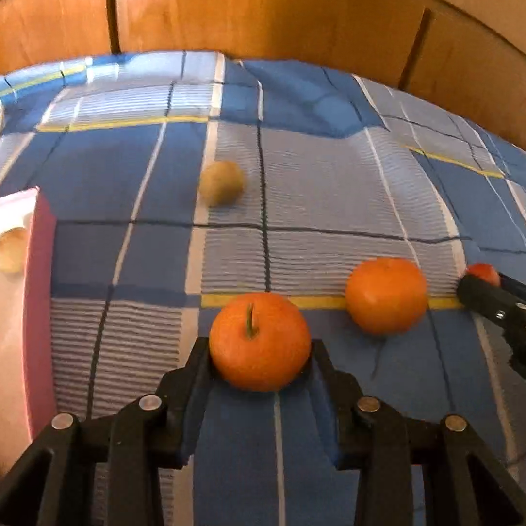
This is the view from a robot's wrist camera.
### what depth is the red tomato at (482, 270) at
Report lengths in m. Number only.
0.141

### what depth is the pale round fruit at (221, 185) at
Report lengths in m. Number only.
0.161

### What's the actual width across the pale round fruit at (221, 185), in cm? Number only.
2.6

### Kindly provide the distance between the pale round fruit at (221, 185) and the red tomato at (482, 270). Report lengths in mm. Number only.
163

